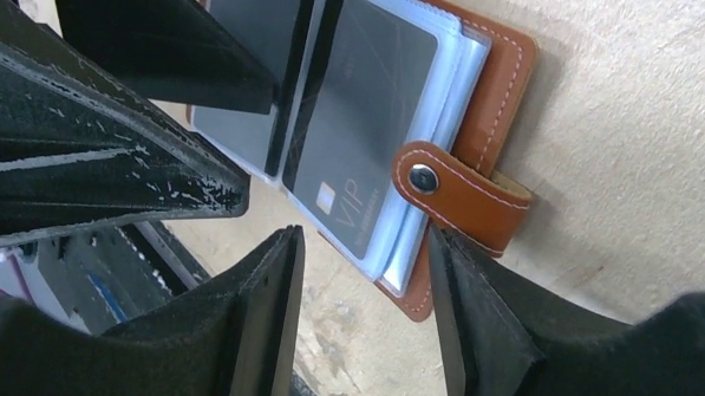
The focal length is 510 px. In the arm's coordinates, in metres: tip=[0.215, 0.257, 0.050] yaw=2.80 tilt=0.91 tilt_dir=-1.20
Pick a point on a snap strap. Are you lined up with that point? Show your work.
Snap strap: at (461, 195)
Going straight down, the gripper lands at: (413, 197)
Error right in the image ≈ 0.021 m
Error up in the image ≈ 0.006 m
Image right, in the arm's axes = (cos(yaw), sin(yaw)) = (cos(2.80), sin(2.80)) = (-0.942, 0.335)
Image up, in the arm's axes = (-sin(yaw), cos(yaw)) = (-0.335, -0.942)
Move = error right * image right + error up * image up = 0.021 * (-0.942, 0.335) + 0.006 * (-0.335, -0.942) = (-0.022, 0.001) m
Goal = tip + move = (0.215, 0.257) + (-0.022, 0.001) = (0.193, 0.258) m
Length of the move = sqrt((-0.022)^2 + 0.001^2) = 0.022 m
Lined up (within 0.02 m)? 0.022 >= 0.02, so no
